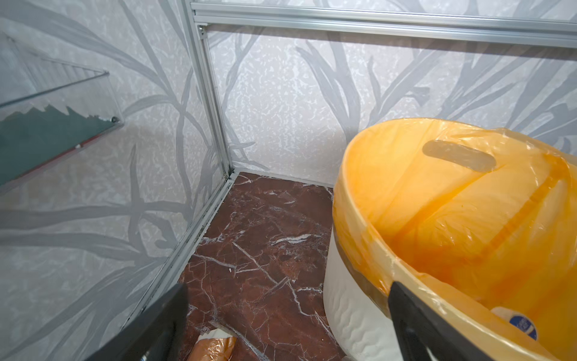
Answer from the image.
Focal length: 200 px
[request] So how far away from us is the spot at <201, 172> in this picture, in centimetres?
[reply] ~58.4 centimetres.
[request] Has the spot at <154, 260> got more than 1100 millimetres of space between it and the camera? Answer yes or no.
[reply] No.
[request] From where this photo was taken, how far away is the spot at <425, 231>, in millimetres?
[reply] ~375 millimetres.
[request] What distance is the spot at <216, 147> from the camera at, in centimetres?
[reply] ~61.8 centimetres.
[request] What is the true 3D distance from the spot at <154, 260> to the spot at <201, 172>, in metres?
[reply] ~0.236 metres.
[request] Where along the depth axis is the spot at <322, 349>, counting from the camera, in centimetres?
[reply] ~34.5 centimetres.
